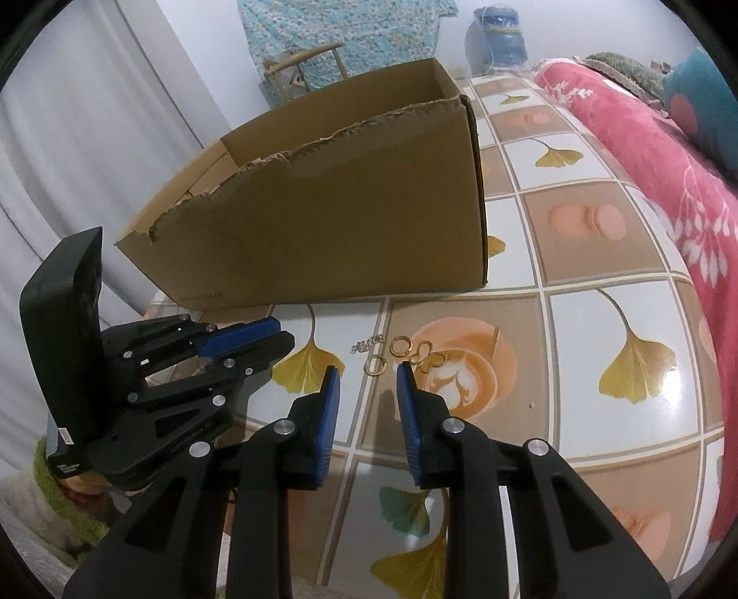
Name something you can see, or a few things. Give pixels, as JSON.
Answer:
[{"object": "pink blanket", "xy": [646, 161]}]

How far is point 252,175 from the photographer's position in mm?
117

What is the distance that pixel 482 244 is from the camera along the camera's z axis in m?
0.135

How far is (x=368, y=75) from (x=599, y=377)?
32.4cm

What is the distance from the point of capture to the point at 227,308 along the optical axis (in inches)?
9.37

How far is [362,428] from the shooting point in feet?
0.451

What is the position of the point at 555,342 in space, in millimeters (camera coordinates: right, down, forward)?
(98, 20, 123)

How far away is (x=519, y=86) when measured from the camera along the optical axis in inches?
12.35

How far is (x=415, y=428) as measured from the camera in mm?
78

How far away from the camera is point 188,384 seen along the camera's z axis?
0.124 meters

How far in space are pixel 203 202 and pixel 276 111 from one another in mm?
225

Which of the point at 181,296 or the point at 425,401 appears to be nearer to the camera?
the point at 425,401

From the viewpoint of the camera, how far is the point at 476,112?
0.316m

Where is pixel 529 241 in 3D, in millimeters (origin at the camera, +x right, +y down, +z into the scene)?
(110, -43, 165)

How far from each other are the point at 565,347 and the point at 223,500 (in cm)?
16.0

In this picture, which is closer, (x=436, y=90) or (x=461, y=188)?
(x=461, y=188)

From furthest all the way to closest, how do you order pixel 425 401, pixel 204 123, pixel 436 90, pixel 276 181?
pixel 204 123 → pixel 436 90 → pixel 276 181 → pixel 425 401

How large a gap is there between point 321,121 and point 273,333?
0.252 meters
